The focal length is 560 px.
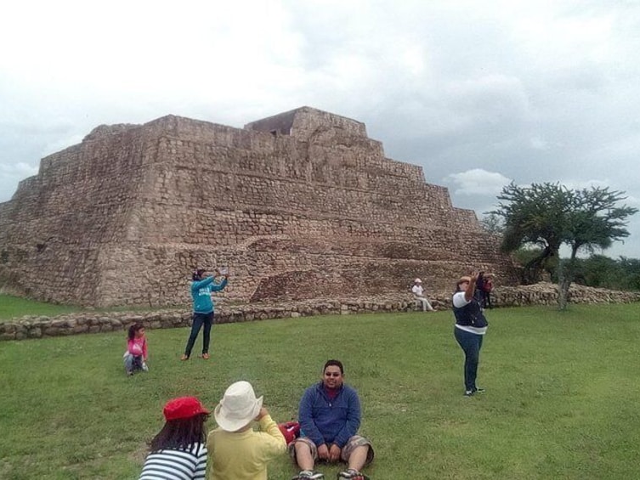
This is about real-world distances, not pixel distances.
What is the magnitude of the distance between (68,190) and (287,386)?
15815mm

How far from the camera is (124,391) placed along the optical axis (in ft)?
23.6

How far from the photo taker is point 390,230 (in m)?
23.4

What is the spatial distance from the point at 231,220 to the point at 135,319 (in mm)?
6910

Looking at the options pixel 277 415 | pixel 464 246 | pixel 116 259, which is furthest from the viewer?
pixel 464 246

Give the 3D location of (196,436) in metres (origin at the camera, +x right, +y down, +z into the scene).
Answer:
(-0.82, 1.31, 3.72)

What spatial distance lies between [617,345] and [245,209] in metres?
11.7

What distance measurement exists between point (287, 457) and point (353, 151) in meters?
20.4

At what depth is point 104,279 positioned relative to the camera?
568 inches

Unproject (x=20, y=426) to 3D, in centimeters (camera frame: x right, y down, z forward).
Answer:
(-314, 196, 582)

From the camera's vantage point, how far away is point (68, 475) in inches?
185

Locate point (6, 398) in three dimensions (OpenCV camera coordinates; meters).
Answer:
(-3.83, 1.93, 6.77)

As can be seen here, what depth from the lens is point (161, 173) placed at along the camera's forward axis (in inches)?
672

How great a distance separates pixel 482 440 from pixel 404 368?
10.5ft

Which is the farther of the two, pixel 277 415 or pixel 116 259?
pixel 116 259

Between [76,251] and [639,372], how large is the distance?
14570 millimetres

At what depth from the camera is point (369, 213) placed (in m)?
23.4

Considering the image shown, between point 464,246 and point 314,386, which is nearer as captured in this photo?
point 314,386

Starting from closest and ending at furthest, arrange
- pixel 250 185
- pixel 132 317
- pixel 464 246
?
pixel 132 317
pixel 250 185
pixel 464 246

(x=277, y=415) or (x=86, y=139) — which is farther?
(x=86, y=139)

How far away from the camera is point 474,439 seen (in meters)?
5.48

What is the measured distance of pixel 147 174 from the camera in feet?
55.6

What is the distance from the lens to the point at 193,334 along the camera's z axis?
8.93m
